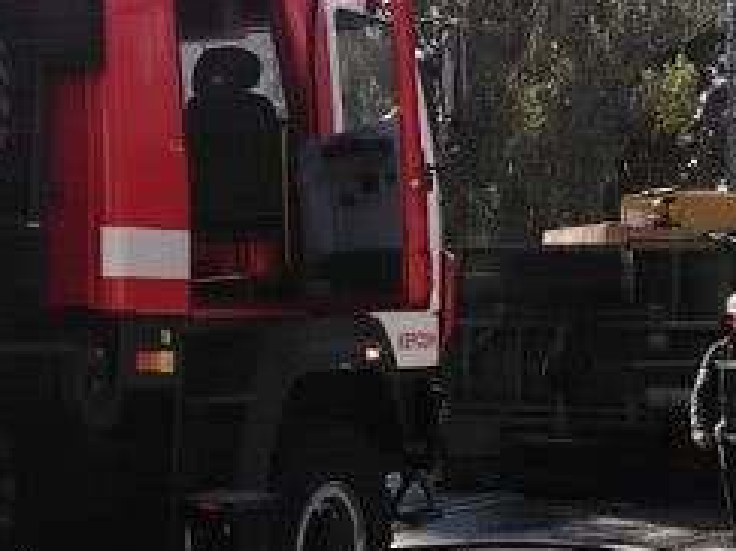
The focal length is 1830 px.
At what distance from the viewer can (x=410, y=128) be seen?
8.27m

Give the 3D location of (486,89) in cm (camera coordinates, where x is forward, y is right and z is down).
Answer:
(2211, 144, -224)

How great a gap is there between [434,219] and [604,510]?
639cm

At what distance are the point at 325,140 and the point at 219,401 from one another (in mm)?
1258

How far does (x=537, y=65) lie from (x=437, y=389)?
1408 cm

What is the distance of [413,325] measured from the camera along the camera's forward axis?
27.7 ft

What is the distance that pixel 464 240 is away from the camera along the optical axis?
22018 mm

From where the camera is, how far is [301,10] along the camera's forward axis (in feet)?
25.7

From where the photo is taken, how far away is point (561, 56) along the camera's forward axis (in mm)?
22432

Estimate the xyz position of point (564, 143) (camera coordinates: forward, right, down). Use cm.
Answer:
(2260, 244, -163)

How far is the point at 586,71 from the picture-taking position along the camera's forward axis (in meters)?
22.6

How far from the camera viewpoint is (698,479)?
50.0 feet

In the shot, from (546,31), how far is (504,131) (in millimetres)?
1408

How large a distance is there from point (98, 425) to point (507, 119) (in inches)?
623

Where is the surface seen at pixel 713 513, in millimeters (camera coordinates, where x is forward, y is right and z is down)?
(13951, 2683, 1847)

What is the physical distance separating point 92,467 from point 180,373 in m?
0.48

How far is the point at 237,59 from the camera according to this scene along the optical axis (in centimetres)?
750

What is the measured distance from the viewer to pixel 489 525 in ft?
43.9
